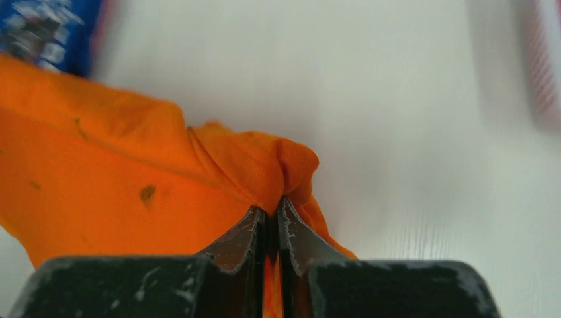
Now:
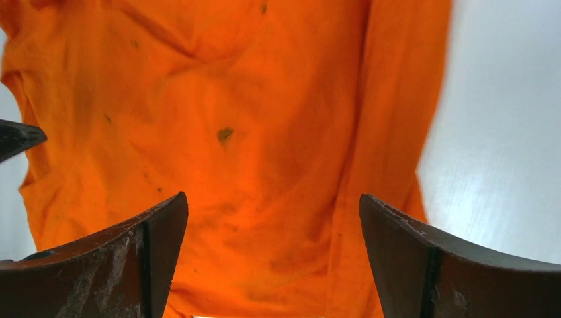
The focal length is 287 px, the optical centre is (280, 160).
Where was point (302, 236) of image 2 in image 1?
hidden
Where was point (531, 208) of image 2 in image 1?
[399, 187]
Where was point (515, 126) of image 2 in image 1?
[383, 147]
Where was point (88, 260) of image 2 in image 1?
on the gripper
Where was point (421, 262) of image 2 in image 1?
on the gripper
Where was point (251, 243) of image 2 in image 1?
hidden
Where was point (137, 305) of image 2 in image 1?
on the gripper
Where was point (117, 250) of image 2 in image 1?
on the gripper
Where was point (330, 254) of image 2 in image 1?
hidden
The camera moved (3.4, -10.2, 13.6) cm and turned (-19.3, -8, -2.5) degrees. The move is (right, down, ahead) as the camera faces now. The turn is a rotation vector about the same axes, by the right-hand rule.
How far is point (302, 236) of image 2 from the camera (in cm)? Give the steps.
Match in image 1: hidden, so can't triangulate
Depth by eye ≈ 23.2 cm
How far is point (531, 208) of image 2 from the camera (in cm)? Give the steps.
Match in image 1: (399, 187)
Lens distortion: small
Without the rotation = (399, 187) rotated by (19.3, 8, 2.5) degrees = (454, 94)
Disparity in y = 94 - 208 = -114 px
Pixels from centre = 94 - 160 = -66 px
Depth = (focal length * move down - pixels from centre * move ahead) / disparity = (287 * (-10.2) - (-66) * 13.6) / (-114) = (-2927.4 - (-897.6)) / (-114) = -2029.8 / (-114) = 17.8 cm
